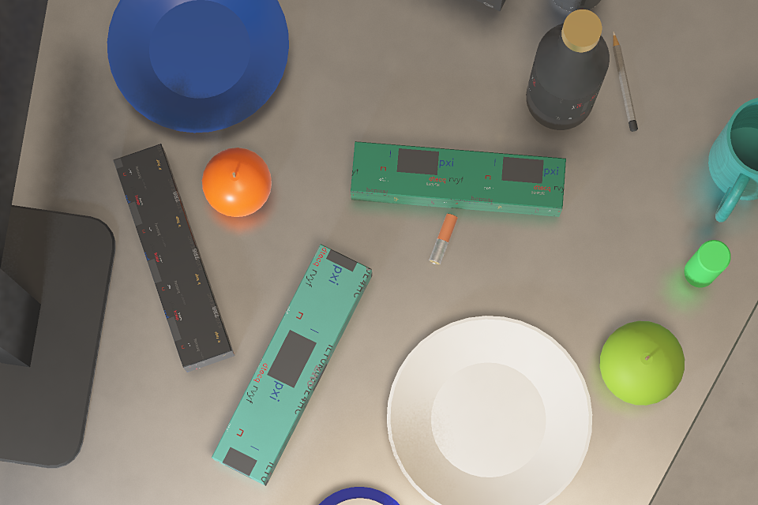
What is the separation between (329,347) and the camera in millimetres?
1863

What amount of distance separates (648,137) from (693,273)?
137 mm

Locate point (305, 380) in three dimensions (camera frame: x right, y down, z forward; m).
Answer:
(-0.062, 0.108, 1.859)

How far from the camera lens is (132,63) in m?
1.93

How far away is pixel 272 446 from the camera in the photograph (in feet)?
6.07

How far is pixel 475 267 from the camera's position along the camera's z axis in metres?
1.91

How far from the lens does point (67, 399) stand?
6.189 ft

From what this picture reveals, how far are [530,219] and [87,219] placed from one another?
1.261ft

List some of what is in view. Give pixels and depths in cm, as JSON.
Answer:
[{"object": "box", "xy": [458, 179], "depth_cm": 188.5}, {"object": "battery", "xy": [443, 238], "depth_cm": 190.7}]

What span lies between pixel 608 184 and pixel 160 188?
1.274 ft

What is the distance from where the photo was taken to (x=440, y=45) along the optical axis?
1945 millimetres

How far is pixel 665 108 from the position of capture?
1935 millimetres

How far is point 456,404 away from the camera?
74.41 inches

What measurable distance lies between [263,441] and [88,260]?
0.22 meters

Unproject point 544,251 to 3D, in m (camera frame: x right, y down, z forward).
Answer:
(0.144, -0.001, 1.915)
